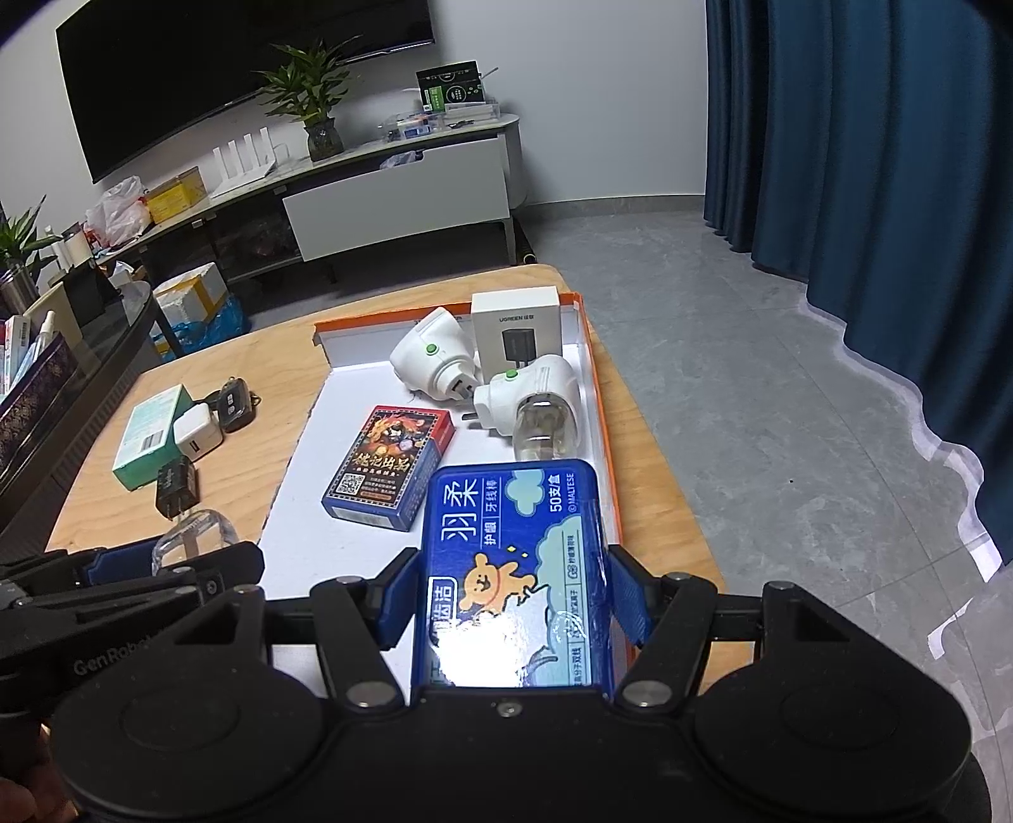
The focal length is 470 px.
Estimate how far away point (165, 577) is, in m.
0.117
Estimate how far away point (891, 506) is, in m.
0.635
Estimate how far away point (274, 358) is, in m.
0.449
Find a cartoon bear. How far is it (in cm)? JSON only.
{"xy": [504, 573], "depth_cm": 12.6}
